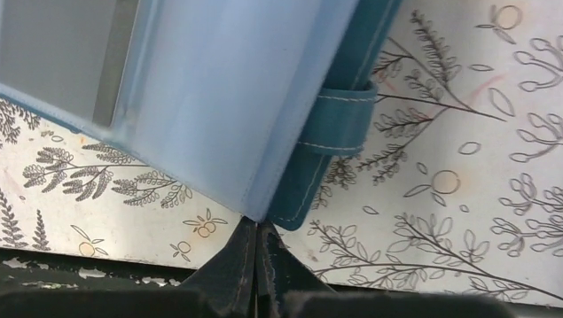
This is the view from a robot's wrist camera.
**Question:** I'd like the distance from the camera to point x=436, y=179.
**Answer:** ~13.8cm

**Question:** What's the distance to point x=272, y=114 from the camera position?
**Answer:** ~12.5cm

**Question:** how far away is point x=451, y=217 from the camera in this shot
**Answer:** ~14.0cm

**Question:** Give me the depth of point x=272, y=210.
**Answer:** ~13.7cm

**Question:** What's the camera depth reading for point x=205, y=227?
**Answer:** ~16.0cm

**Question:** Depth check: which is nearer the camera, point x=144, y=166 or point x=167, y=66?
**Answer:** Point x=167, y=66

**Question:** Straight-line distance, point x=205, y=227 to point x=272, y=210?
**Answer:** ~3.9cm

